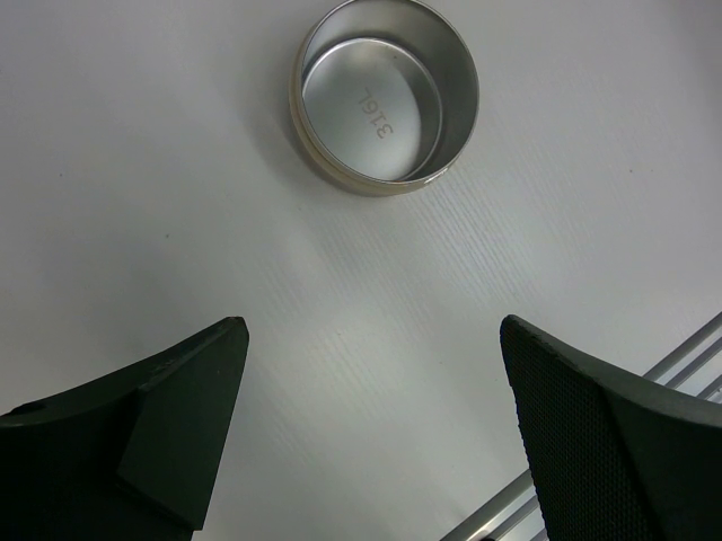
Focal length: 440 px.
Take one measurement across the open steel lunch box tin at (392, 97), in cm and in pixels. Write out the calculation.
Real size ≈ 11.4 cm
Edge pixels: (290, 97), (477, 97)
Apparent size = 477 − 290 = 187 px
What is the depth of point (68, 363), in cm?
27.0
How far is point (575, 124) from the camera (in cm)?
34.2
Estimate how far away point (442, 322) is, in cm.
32.6
